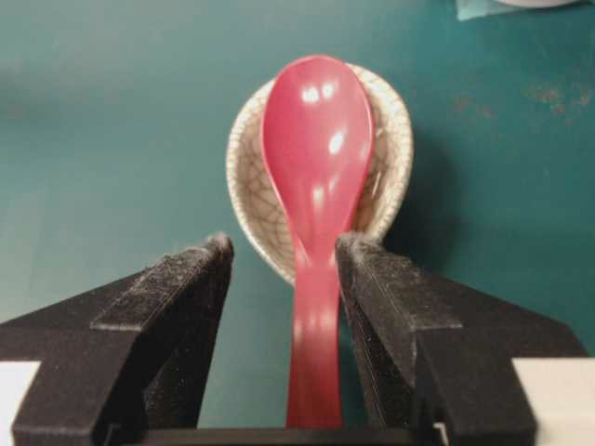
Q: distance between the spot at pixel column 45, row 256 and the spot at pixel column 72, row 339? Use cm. 16.3 cm
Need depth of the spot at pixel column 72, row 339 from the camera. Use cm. 9.1 cm
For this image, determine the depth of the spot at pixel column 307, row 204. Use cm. 19.5 cm
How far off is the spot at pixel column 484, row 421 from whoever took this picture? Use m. 0.075 m
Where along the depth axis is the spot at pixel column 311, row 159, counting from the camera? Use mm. 205 mm
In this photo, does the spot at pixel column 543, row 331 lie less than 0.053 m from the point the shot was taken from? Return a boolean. false
